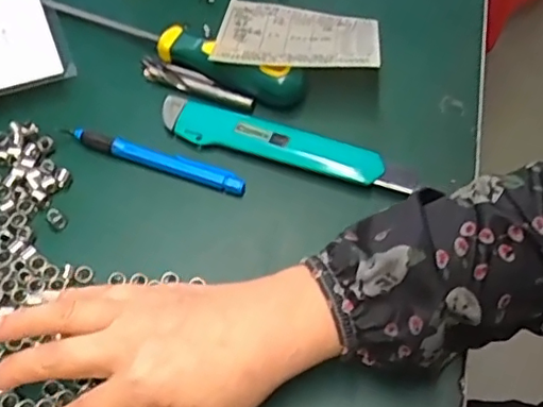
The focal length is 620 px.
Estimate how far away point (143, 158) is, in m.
0.390
